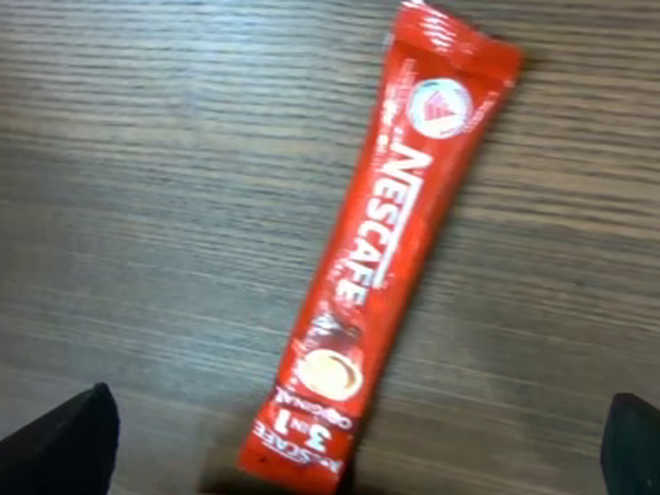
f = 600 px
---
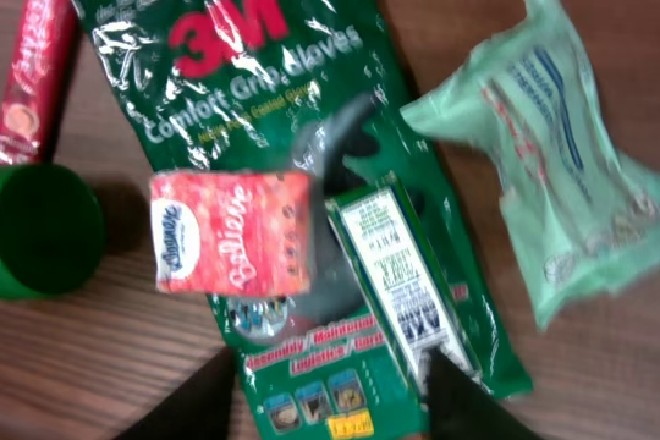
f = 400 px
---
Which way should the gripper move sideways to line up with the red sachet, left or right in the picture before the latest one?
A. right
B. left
A.
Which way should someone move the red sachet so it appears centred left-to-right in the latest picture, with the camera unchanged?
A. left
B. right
B.
